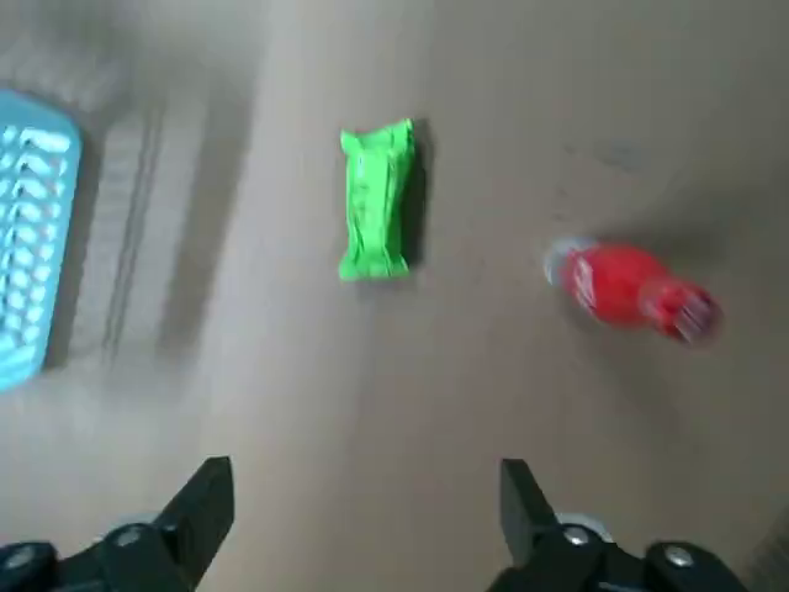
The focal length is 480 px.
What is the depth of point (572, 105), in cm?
39.0
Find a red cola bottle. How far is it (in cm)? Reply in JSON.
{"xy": [623, 286], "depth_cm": 27.8}
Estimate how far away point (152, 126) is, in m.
0.42
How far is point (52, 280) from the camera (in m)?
0.43
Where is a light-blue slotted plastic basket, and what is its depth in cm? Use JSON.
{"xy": [32, 233], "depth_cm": 38.6}
